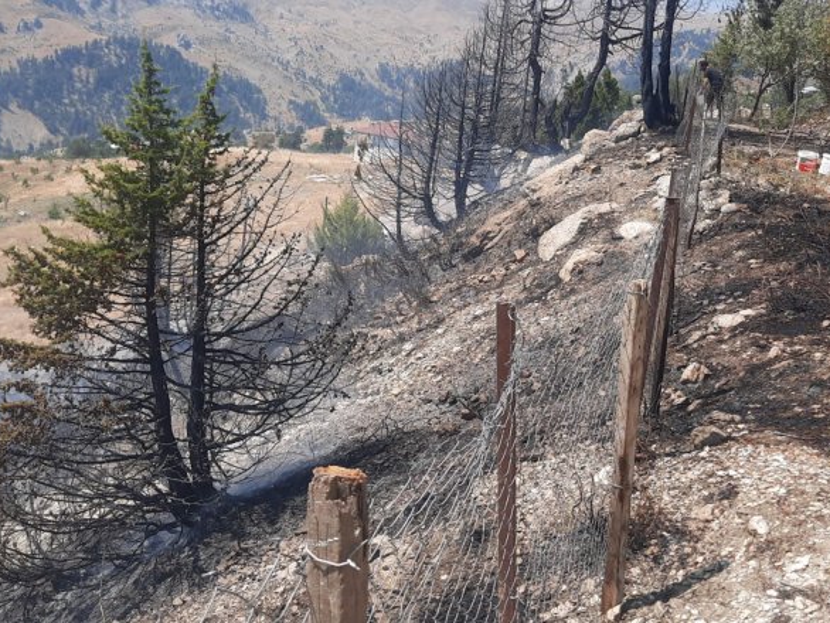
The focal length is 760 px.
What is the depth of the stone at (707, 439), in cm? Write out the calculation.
Edge pixels: (690, 441), (728, 433)
Physical size ≈ 26.2 cm
Size in pixels = √((728 - 690)² + (441 - 433)²) = 39 px
Distance = focal length · physical size / size in pixels = 760 · 26.2 / 39 = 510.6 cm
